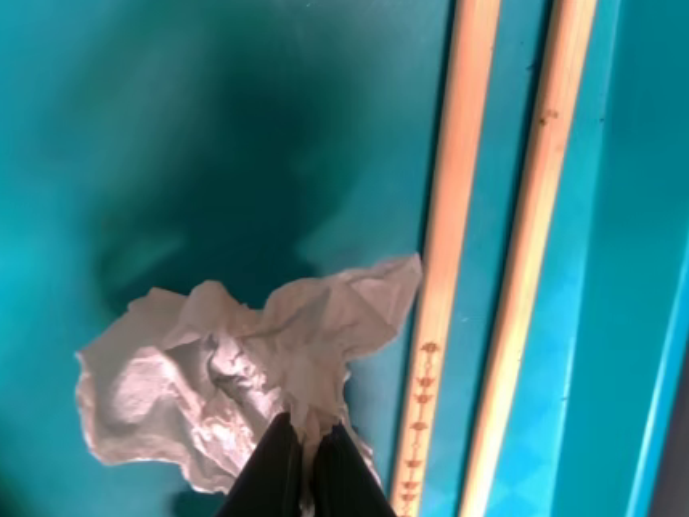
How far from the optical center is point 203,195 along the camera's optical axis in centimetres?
10.4

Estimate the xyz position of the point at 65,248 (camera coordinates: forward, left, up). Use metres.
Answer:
(0.105, 0.058, 0.002)

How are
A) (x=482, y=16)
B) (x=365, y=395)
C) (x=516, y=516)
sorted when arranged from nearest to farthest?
(x=482, y=16)
(x=365, y=395)
(x=516, y=516)

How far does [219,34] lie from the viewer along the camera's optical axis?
0.306 ft

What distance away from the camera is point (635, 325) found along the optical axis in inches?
4.57

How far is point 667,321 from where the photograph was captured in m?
0.111

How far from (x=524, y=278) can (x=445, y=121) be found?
38 mm

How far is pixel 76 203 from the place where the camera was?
0.102 m

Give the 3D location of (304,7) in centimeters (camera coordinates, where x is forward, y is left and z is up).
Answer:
(9.3, 0.7, 4.5)

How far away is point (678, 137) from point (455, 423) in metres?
0.078

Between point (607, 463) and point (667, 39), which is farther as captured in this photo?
point (607, 463)

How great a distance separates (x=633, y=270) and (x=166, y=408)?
0.329ft

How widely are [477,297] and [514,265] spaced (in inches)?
0.43

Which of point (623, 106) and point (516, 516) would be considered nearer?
point (623, 106)

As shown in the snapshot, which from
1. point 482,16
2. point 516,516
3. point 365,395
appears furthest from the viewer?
point 516,516

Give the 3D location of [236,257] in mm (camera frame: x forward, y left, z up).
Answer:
(110, 23, 0)

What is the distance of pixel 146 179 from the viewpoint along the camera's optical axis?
0.102 meters

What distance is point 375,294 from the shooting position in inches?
4.24

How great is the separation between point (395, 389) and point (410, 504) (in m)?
0.034

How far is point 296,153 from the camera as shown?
0.337 feet

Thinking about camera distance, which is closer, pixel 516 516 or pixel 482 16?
pixel 482 16

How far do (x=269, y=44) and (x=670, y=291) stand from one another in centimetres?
9.3

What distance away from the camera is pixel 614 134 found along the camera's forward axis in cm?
10.8
